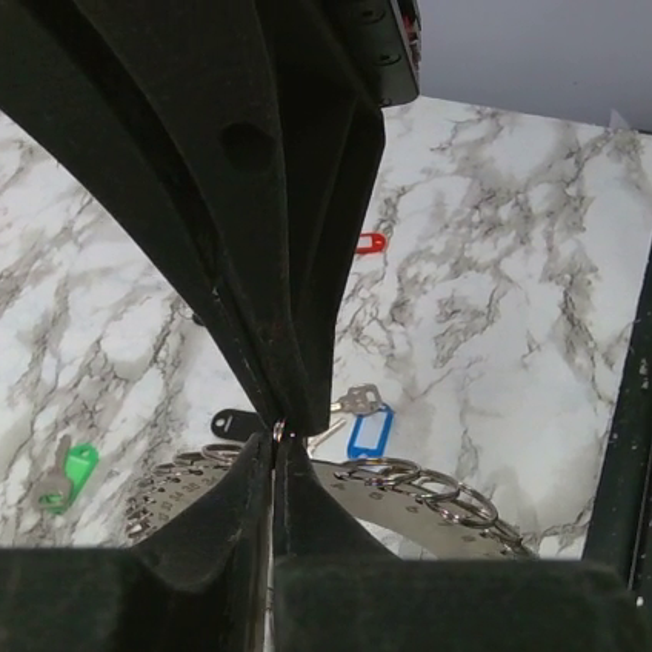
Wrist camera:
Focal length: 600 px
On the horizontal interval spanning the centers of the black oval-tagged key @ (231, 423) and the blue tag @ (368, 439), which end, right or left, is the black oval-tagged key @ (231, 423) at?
left

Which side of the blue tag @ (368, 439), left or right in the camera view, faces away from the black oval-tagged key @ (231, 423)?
right

